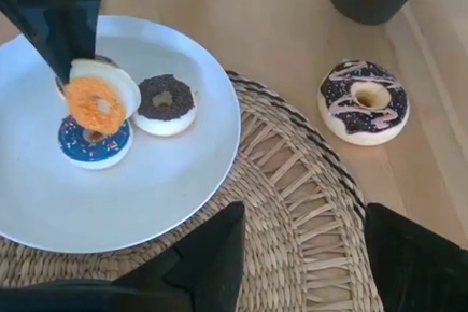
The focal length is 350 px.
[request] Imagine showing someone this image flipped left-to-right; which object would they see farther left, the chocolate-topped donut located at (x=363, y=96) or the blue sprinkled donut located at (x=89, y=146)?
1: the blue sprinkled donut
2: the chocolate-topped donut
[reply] 2: the chocolate-topped donut
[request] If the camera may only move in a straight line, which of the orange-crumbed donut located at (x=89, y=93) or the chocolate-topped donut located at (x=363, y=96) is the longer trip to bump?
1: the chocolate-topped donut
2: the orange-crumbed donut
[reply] 1: the chocolate-topped donut
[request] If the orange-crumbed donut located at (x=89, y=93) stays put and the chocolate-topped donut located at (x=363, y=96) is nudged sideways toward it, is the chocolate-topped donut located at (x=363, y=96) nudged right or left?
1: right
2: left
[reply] 2: left
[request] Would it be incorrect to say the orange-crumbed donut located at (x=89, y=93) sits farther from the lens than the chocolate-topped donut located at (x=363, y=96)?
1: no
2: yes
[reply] 2: yes
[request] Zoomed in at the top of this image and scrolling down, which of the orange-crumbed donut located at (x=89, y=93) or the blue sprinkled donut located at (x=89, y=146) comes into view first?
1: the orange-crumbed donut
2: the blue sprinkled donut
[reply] 1: the orange-crumbed donut
